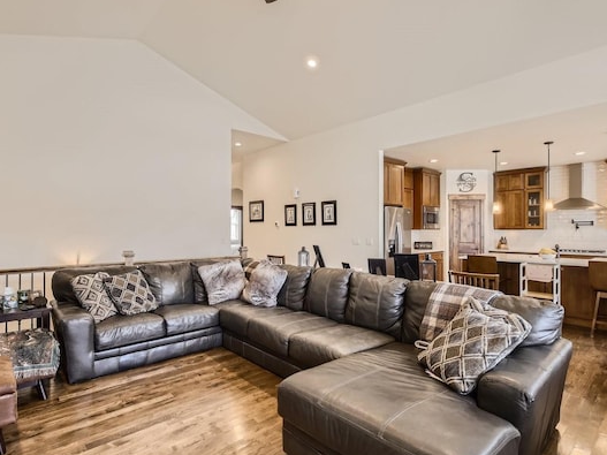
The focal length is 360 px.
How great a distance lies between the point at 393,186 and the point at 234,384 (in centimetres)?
413

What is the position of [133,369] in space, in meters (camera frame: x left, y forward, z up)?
(1.59, 3.31, -1.33)

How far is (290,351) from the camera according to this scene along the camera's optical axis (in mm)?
2841

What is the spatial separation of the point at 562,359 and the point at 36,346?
3.60 meters

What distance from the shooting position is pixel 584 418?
2.39 meters

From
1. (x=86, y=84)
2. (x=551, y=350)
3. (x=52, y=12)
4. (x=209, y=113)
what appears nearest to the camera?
(x=551, y=350)

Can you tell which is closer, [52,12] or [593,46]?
[593,46]

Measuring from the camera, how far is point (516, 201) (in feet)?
25.0

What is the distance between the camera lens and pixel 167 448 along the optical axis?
2.11 metres

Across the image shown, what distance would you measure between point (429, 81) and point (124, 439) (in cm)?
461

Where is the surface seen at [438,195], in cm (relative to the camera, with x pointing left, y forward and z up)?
(-295, 781, 70)

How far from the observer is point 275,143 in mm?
7009

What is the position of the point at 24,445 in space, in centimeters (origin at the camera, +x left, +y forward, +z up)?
(170, 215, -133)

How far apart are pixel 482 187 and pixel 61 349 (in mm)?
8006

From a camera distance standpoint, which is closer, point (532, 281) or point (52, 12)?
point (52, 12)

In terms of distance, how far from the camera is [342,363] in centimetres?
221

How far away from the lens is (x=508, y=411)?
1.63 metres

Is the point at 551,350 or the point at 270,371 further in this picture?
the point at 270,371

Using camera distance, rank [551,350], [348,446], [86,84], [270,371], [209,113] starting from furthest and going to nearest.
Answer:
[209,113]
[86,84]
[270,371]
[551,350]
[348,446]

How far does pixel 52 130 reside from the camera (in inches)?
183

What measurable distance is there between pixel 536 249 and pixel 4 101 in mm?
9313

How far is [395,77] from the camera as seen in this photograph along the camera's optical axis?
446cm

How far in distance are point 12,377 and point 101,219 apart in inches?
126
